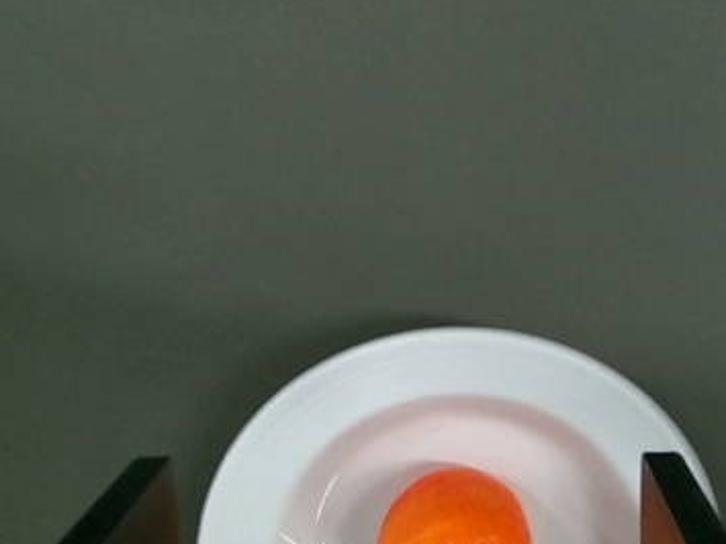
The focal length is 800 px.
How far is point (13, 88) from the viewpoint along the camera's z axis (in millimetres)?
344

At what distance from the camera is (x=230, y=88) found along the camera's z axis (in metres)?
0.33

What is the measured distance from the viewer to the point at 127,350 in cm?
36.9

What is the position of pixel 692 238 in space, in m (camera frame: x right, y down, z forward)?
(0.142, -0.014, 0.328)

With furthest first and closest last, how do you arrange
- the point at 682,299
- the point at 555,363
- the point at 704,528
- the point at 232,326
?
the point at 232,326 → the point at 682,299 → the point at 555,363 → the point at 704,528

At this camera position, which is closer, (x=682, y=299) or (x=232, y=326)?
(x=682, y=299)

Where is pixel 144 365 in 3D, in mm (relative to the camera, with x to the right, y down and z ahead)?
(-96, 40, 370)

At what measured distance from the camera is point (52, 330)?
1.215 feet

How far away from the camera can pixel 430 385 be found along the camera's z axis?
328 mm

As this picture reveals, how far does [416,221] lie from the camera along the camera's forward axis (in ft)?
1.11

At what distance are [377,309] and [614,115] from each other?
0.13m

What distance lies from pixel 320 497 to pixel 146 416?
0.287 ft

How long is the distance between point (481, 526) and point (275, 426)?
93 mm

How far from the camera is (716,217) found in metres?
0.32

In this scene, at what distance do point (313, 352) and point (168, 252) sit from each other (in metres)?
0.08

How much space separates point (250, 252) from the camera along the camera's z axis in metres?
0.35

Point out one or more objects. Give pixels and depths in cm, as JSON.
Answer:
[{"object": "plate", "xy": [264, 495], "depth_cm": 34.8}]

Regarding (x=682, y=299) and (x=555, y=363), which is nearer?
(x=555, y=363)
